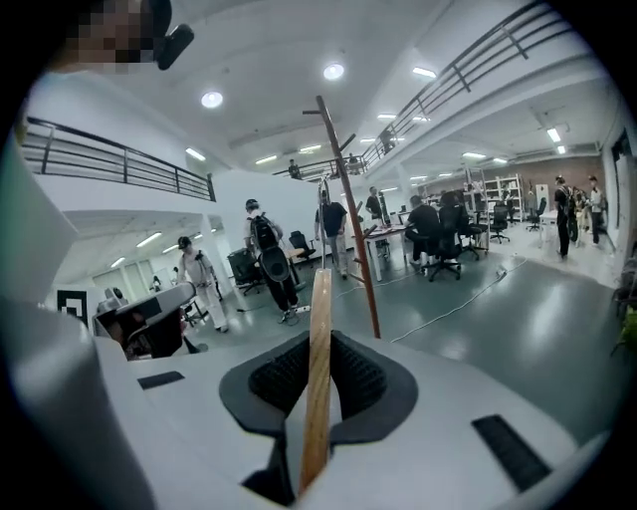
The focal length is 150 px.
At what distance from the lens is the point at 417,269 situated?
256.5 cm

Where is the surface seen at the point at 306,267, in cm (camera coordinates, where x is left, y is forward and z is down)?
(51.4, 470.7, 33.6)

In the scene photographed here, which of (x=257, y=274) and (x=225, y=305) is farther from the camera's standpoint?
(x=257, y=274)

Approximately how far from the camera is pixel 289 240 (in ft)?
15.934

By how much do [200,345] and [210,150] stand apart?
6.851 m

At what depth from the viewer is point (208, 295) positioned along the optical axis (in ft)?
7.180

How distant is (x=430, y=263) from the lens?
2.614 metres

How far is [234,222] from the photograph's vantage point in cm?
441.5

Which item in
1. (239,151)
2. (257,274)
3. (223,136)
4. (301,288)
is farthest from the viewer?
(239,151)

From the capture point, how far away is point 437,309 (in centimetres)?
144.5

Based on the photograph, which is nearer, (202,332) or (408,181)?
(202,332)

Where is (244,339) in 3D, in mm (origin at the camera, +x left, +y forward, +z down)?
(1145, 1908, 1209)

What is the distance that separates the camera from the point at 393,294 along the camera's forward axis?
6.775 ft

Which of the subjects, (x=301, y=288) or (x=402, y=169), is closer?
(x=301, y=288)

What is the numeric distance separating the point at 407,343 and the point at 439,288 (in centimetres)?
109.5

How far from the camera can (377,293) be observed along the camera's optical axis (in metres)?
2.233

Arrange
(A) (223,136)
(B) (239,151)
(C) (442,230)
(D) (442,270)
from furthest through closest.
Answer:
(B) (239,151) → (A) (223,136) → (D) (442,270) → (C) (442,230)

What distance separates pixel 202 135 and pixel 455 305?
8.333 metres

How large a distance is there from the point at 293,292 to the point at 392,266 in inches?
84.01

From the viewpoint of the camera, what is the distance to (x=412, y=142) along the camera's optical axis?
310.6 centimetres

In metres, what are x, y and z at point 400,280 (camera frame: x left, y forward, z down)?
(-1.331, 2.384, 0.402)

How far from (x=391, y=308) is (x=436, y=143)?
154.11 inches

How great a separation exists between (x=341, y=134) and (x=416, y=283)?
859.4cm
